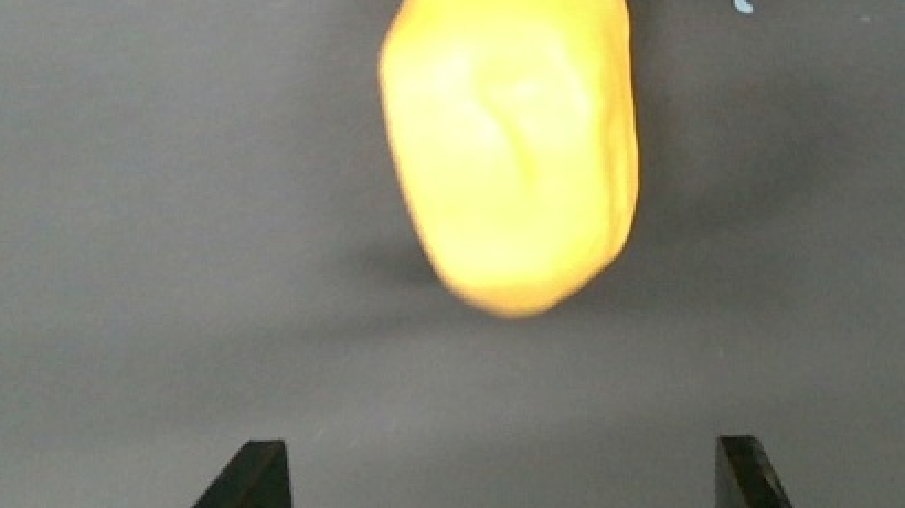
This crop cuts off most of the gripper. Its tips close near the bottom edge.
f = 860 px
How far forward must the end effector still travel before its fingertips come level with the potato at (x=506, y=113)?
21 millimeters.

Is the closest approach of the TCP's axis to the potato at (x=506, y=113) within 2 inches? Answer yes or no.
No.

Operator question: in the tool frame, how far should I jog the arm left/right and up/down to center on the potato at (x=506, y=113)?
1 millimeter to the left; 75 millimeters up.

